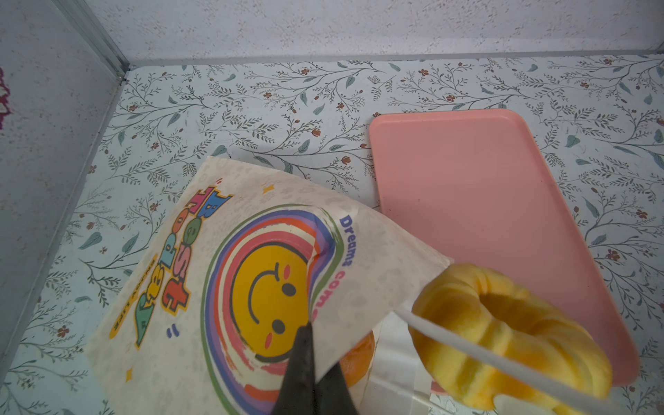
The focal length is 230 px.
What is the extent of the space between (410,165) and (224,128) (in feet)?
1.083

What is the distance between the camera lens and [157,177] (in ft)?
1.278

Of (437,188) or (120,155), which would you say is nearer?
(437,188)

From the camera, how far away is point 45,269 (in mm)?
343

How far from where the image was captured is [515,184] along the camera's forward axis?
1.188ft

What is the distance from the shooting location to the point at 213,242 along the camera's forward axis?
15.3 centimetres

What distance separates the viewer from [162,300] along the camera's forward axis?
0.540ft

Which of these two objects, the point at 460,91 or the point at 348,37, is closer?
the point at 460,91

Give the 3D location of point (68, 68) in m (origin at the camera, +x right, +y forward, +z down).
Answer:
(-0.452, 0.433, -0.240)

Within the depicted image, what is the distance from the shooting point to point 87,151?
0.465 meters

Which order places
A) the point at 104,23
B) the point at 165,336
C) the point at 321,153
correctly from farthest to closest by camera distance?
the point at 104,23
the point at 321,153
the point at 165,336

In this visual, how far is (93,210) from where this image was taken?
14.55 inches

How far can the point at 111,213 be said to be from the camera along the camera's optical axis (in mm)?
367

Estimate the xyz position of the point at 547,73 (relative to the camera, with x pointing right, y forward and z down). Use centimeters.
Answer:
(46.0, 45.6, -24.2)

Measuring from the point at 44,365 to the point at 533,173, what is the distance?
2.393 feet

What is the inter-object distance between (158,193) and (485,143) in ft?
1.798

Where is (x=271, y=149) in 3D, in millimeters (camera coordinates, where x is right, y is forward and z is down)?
(-71, 405, -91)

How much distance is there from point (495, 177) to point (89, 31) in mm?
776

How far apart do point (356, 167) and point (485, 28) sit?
1.339 ft

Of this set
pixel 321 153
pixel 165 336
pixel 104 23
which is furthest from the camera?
pixel 104 23

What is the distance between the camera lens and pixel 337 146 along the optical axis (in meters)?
0.404

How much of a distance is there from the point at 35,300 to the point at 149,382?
0.338m

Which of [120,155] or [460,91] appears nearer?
[120,155]
